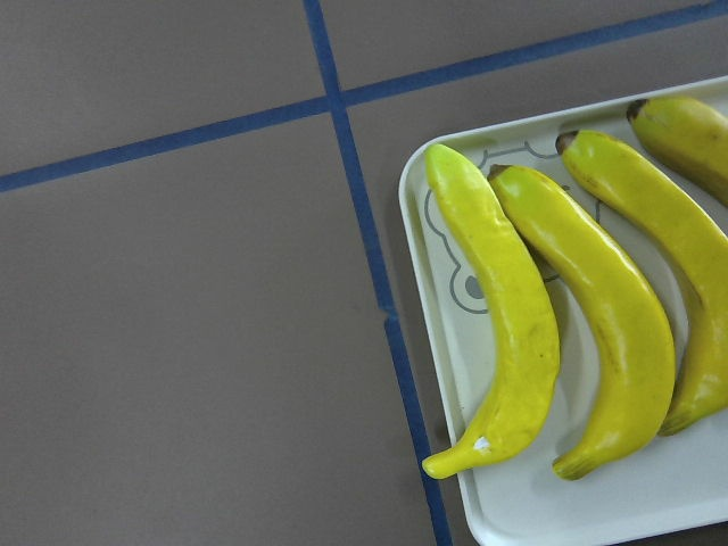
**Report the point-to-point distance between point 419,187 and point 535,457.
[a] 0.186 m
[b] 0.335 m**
[a] 0.186 m

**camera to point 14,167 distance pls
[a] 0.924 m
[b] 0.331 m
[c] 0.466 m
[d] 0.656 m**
[b] 0.331 m

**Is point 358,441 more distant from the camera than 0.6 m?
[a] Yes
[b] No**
[b] No

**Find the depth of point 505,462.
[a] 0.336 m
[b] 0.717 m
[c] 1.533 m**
[a] 0.336 m

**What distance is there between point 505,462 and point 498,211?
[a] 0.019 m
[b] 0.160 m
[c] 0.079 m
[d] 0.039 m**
[b] 0.160 m

